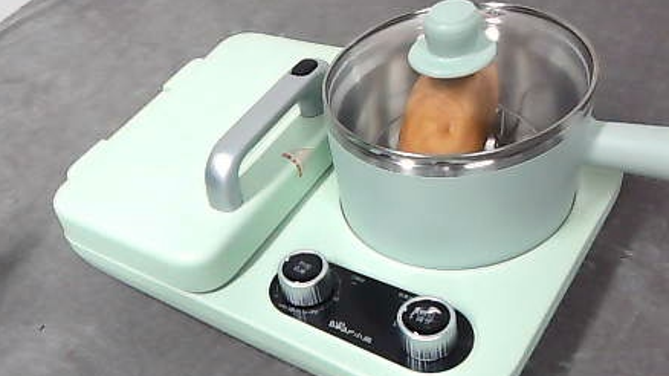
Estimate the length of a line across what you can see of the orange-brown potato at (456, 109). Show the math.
Physical span ≈ 5.5 cm
Endpoints: (405, 109), (495, 109)
Span in pixels = 495 − 405 = 90 px
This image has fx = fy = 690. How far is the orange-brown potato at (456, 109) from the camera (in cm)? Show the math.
Distance from the camera = focal length × physical span ÷ span in pixels = 690 × 5.5 ÷ 90 = 42.2 cm
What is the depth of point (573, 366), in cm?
43.3
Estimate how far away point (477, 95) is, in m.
0.41
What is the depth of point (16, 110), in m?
0.80
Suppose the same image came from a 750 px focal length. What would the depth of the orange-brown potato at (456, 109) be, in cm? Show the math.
Distance from the camera = focal length × physical span ÷ span in pixels = 750 × 5.5 ÷ 90 = 45.8 cm
